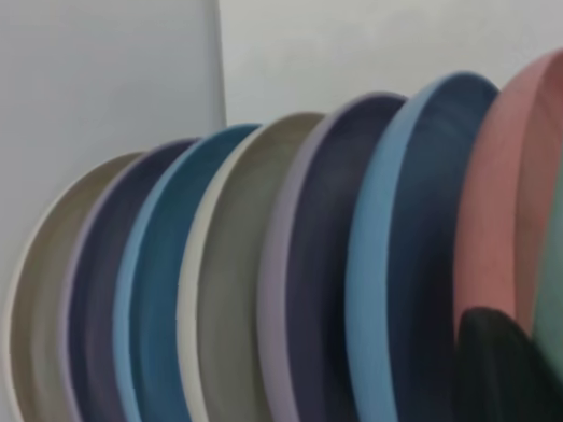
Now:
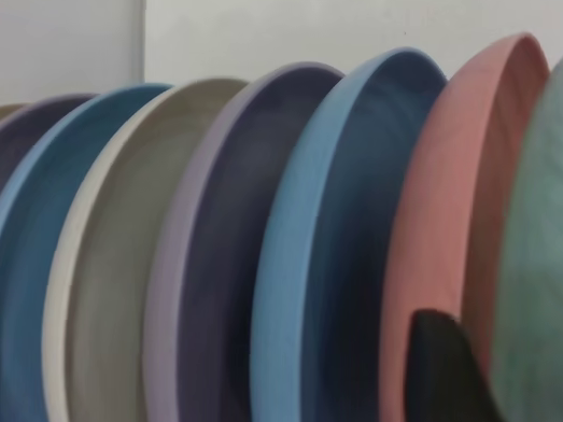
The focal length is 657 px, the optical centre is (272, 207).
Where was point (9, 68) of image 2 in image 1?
[111, 122]
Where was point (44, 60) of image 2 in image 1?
[139, 111]
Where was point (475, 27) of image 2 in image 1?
[526, 34]
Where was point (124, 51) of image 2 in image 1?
[205, 92]
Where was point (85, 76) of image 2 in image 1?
[174, 120]
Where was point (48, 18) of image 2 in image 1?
[139, 74]
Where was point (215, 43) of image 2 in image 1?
[285, 75]
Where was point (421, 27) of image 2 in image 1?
[475, 39]
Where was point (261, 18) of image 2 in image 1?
[324, 48]
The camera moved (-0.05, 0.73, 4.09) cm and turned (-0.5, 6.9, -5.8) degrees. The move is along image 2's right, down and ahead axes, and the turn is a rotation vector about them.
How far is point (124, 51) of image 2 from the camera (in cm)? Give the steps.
In image 1: (205, 92)
Lens distortion: small
Without the rotation = (205, 92) rotated by (0.5, -6.9, 5.8) degrees = (136, 73)
Shift in y = 73 − 51 = 22 px
Pixels from centre = 73 − 207 = -134 px
Depth = (focal length × move down − pixels from centre × move ahead) / shift = (657 × 0.73 − (-134) × 4.09) / 22 = (479.61 − (-548.06)) / 22 = 1027.67 / 22 = 46.7 cm
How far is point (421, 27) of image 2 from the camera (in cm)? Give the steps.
In image 1: (475, 39)
Lens distortion: small
Without the rotation = (475, 39) rotated by (0.5, -6.9, 5.8) degrees = (407, 55)
Shift in y = 55 − 27 = 28 px
Pixels from centre = 55 − 207 = -152 px
Depth = (focal length × move down − pixels from centre × move ahead) / shift = (657 × 0.73 − (-152) × 4.09) / 28 = (479.61 − (-621.68)) / 28 = 1101.29 / 28 = 39.3 cm
